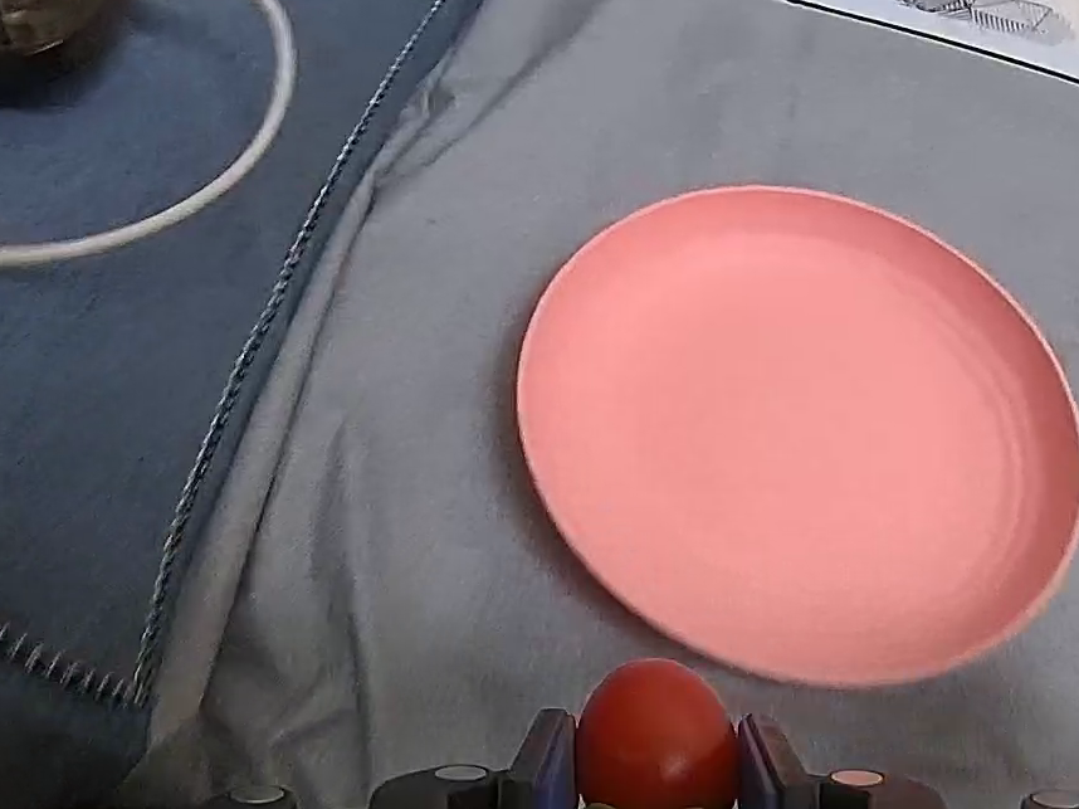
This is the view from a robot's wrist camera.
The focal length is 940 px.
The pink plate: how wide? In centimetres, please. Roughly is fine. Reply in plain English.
Maybe 20 cm.
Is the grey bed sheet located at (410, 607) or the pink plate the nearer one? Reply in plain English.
The grey bed sheet is the nearer one.
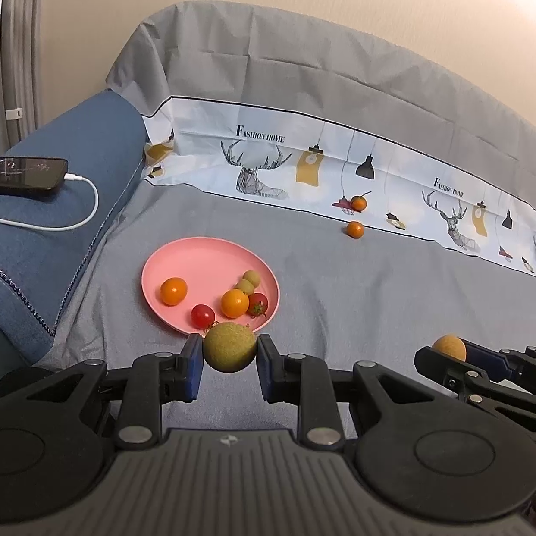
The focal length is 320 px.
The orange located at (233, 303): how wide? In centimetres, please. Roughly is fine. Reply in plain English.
Maybe 4 cm.
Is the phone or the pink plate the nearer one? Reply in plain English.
The phone is the nearer one.
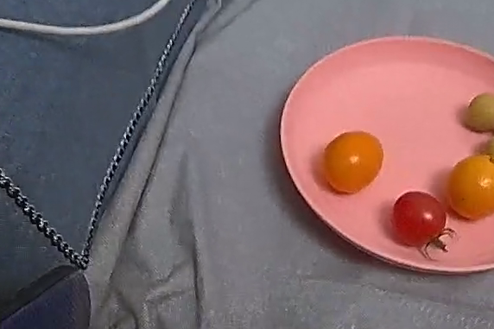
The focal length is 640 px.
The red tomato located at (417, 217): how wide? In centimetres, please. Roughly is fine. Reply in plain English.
Maybe 3 cm.
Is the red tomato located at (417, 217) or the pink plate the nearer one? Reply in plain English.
The red tomato is the nearer one.
